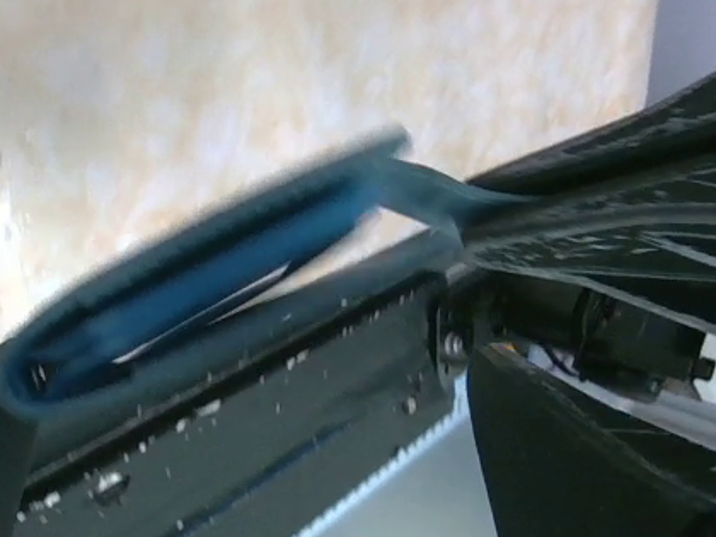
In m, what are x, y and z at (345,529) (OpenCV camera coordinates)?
(-0.010, 0.171, 0.485)

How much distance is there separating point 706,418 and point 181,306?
2.736 ft

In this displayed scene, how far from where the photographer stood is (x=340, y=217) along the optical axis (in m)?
0.15

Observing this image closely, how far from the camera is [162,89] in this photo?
0.997 feet

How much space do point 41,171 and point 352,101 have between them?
0.18m

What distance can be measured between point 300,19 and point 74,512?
10.03 inches

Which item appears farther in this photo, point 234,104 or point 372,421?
point 372,421

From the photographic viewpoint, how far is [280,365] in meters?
0.41

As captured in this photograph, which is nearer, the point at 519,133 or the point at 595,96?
the point at 519,133

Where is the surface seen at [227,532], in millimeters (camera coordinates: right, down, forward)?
(-72, 144, 395)

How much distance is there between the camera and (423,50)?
44.0cm

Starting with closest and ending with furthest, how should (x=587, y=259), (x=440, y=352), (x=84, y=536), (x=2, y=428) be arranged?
(x=2, y=428)
(x=587, y=259)
(x=84, y=536)
(x=440, y=352)

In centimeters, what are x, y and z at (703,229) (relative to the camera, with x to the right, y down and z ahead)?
(6.1, -0.7, 14.1)

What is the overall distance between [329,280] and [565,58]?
0.28 meters

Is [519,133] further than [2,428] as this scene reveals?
Yes

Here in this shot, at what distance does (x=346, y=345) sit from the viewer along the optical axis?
0.45 meters

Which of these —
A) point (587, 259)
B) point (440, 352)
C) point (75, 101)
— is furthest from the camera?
point (440, 352)

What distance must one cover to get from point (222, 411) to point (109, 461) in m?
0.07

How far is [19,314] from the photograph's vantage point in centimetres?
27.5

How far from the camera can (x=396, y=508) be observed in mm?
534

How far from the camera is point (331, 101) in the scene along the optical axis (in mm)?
389

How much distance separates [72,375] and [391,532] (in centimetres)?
45.3

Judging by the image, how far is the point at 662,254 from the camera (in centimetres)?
15.1
